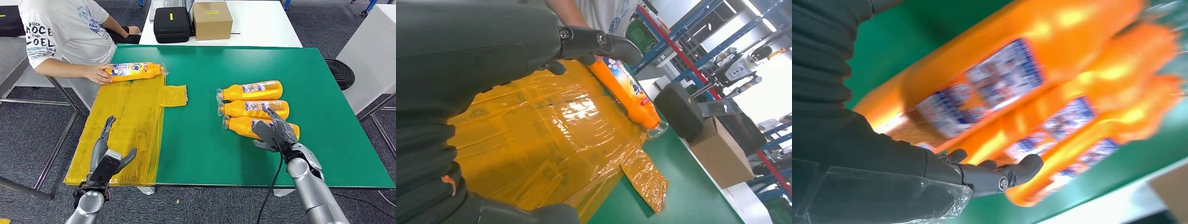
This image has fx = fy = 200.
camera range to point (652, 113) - 0.54 metres.
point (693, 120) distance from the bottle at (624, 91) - 0.40 metres.
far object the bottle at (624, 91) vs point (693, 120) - Point (693, 120).
